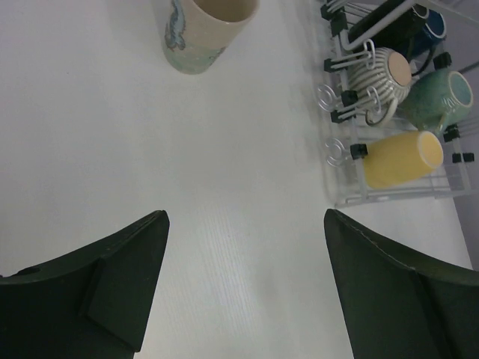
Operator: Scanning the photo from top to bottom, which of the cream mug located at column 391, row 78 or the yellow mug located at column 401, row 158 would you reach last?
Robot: the yellow mug
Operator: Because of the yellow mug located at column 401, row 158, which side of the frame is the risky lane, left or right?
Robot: right
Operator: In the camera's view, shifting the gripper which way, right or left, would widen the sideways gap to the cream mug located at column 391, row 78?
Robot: left
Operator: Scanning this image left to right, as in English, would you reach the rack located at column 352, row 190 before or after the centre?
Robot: after
